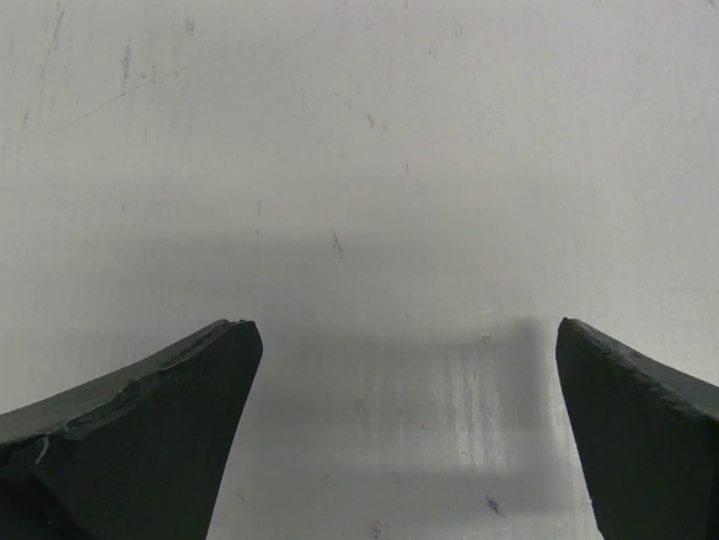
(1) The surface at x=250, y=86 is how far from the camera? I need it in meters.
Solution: It's 0.192 meters away.
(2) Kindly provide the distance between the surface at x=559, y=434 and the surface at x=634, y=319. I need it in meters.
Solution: It comes to 0.043 meters.
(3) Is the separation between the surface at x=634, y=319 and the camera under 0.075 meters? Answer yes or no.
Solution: No
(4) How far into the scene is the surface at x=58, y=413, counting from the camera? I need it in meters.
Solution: Somewhere near 0.084 meters.
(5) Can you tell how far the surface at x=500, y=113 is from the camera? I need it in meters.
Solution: Somewhere near 0.183 meters.
